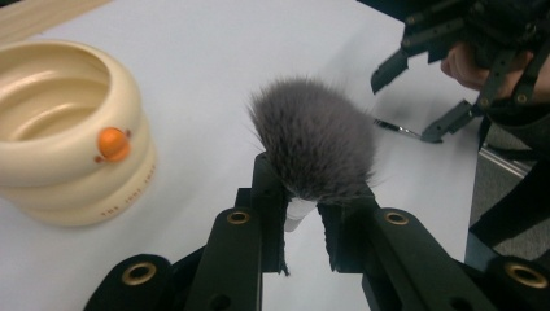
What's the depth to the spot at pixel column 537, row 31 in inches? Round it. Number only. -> 8
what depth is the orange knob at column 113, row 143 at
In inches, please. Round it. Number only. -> 6
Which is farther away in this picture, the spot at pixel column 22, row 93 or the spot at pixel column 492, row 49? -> spot at pixel column 492, row 49
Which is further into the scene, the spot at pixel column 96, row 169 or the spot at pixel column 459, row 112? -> spot at pixel column 459, row 112
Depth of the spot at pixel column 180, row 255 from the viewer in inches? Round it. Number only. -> 9
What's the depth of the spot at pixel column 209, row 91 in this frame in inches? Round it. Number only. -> 12
